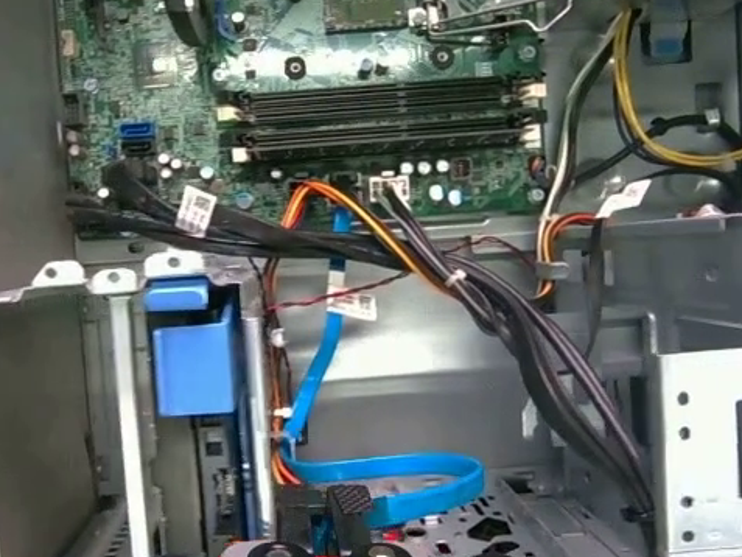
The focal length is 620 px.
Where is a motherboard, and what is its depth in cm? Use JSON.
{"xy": [257, 44], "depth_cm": 31.5}
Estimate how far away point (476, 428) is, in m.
0.339
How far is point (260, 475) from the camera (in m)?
0.192
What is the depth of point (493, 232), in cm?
32.4
